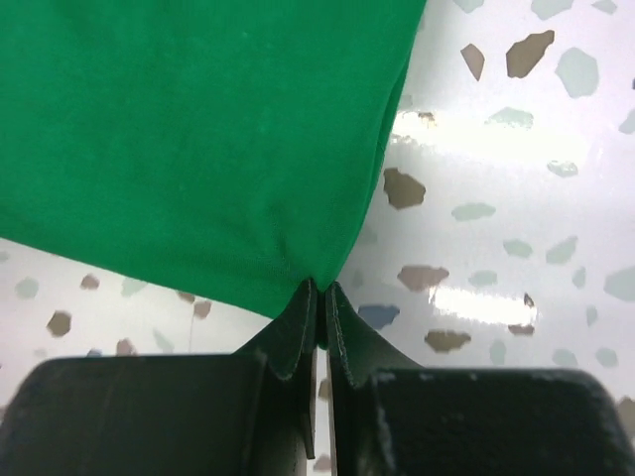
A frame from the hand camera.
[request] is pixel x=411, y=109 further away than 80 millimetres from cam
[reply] Yes
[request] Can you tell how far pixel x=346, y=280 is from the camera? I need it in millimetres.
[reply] 174 millimetres
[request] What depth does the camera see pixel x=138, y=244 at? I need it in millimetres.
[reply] 165 millimetres
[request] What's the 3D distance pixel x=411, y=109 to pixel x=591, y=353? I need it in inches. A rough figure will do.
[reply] 5 inches
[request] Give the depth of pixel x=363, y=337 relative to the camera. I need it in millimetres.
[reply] 90 millimetres
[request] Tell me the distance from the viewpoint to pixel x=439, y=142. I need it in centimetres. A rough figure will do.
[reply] 16 centimetres
